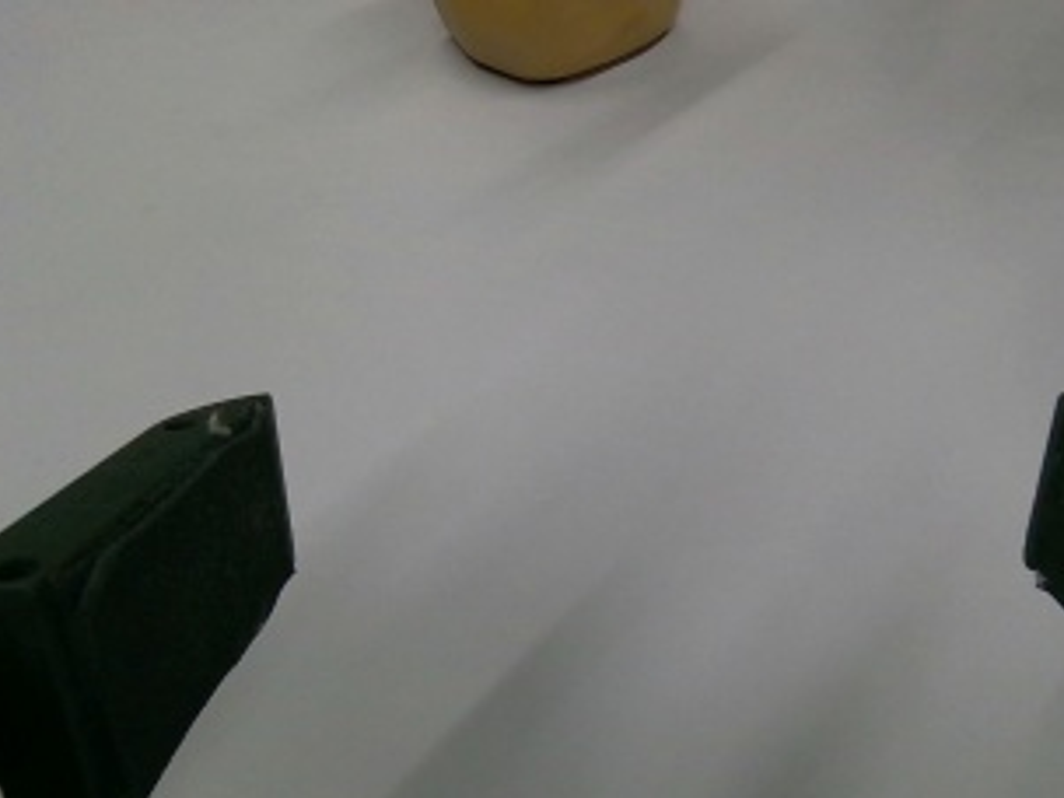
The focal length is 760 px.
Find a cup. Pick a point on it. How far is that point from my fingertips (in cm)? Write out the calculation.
Where the fingertips would meet: at (670, 470), depth: about 11.4 cm
Cup: at (558, 36), depth: about 22.8 cm
Ahead = object depth - fingertip depth = 22.8 - 11.4 = 11.4 cm
Right of the fingertips: about -2.4 cm
Down from the fingertips: about -12.3 cm
Distance = sqrt(ahead^2 + right^2 + down^2) = sqrt(11.4^2 + (-2.4)^2 + (-12.3)^2) = 16.9 cm
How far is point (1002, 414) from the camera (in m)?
0.164
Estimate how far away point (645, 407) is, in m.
0.164
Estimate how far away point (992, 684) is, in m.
0.128
